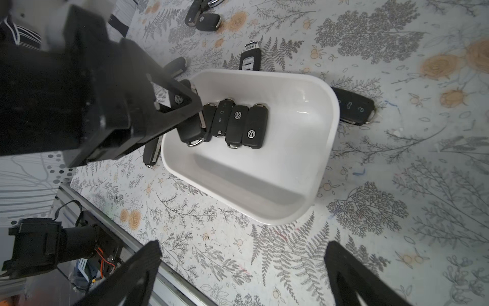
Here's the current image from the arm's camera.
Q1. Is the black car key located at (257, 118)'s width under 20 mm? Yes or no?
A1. No.

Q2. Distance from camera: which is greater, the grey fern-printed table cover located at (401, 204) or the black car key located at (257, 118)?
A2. I'd go with the black car key.

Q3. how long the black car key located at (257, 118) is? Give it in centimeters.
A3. It comes to about 7 cm.

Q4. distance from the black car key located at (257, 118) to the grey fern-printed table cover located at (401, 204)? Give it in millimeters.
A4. About 198 mm.

